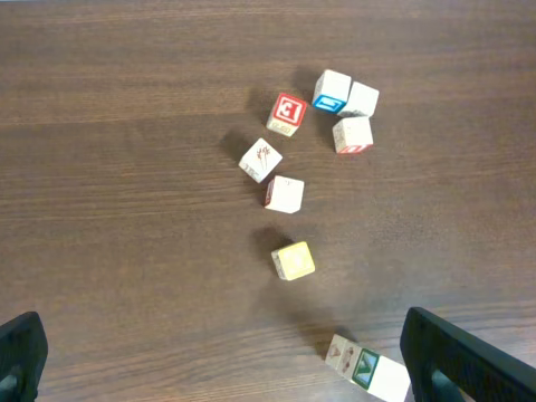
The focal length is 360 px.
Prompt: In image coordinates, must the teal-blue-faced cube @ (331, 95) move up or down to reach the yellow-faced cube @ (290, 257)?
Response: Down

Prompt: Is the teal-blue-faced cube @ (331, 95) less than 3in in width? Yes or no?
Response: Yes

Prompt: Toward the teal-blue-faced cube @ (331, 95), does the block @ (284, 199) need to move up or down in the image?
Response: Up

